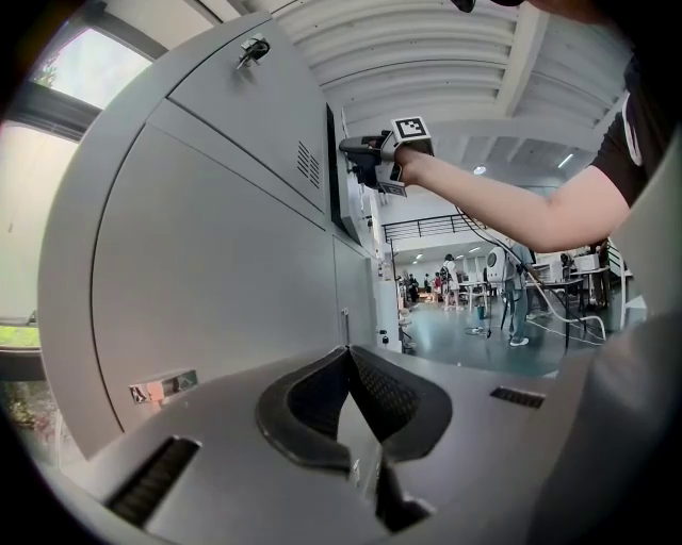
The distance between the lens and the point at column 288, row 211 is 18.4 centimeters.
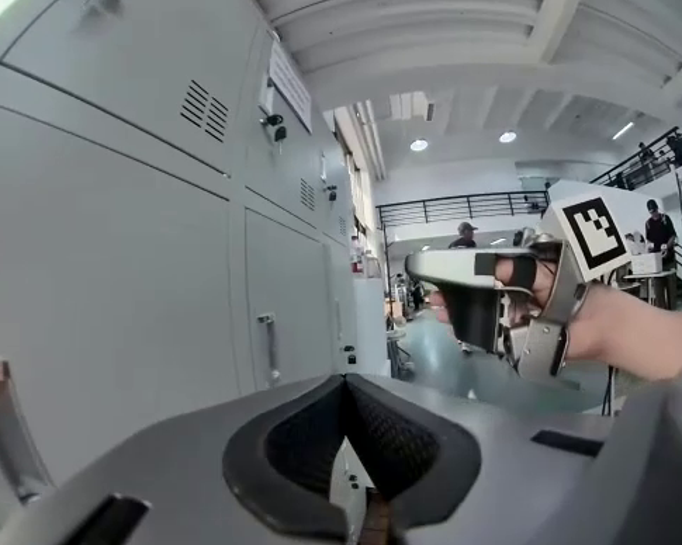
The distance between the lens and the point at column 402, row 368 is 214.8 centimeters.
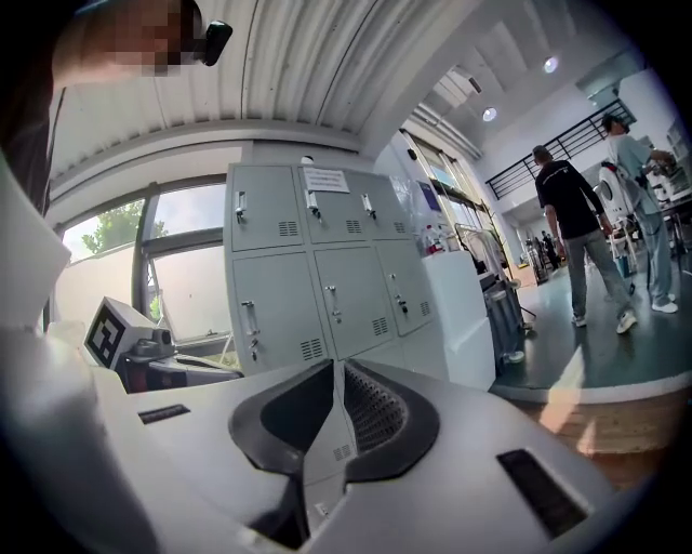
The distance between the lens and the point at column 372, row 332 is 63.5 centimeters.
